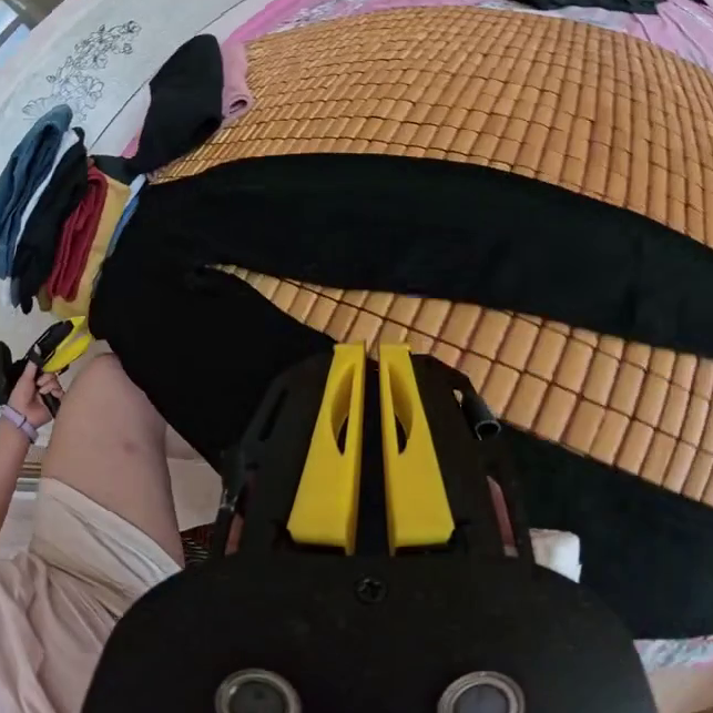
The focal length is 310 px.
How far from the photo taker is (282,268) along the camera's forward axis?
29.8cm

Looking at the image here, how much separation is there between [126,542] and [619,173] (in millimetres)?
640

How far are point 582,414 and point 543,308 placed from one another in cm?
8.2

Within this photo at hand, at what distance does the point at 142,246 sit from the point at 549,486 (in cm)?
61.6

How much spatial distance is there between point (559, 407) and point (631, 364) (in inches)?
2.65

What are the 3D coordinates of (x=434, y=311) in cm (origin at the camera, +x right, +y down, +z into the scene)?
(6.0, -3.5, 23.5)

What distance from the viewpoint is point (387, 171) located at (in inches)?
10.95

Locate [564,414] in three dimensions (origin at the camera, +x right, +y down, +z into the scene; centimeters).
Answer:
(14.5, 4.1, 18.5)

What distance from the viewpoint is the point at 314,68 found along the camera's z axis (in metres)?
0.40

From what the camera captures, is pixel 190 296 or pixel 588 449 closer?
pixel 588 449

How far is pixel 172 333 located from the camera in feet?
1.13

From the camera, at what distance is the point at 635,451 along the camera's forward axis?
0.520 feet

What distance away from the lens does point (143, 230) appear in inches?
17.67

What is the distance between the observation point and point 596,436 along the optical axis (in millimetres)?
173

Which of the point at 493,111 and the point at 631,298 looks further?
the point at 493,111

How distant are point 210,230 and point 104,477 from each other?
34.0cm

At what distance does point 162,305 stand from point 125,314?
0.11 m

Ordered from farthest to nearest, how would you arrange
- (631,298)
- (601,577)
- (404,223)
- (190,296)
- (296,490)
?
1. (190,296)
2. (404,223)
3. (631,298)
4. (601,577)
5. (296,490)

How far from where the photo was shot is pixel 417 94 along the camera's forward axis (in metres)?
0.30

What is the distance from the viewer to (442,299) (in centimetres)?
23.5

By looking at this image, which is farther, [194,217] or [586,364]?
[194,217]

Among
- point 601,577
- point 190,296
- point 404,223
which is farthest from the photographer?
point 190,296

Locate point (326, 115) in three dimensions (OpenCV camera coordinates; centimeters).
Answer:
(-4.4, -32.4, 34.5)
